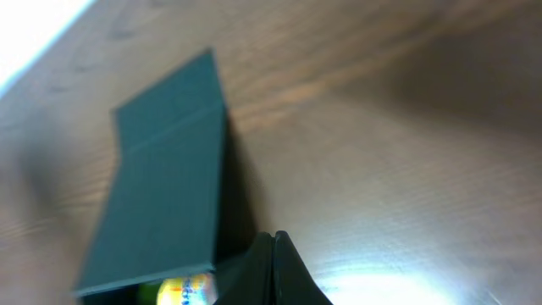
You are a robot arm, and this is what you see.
depth margin the spot at x=172, y=140 over the spot at x=371, y=75	0.097 metres
depth reading for the spot at x=430, y=239	0.216 metres
viewer distance to the spot at x=349, y=194	0.248 metres
the spot at x=370, y=114 depth value	0.244 metres
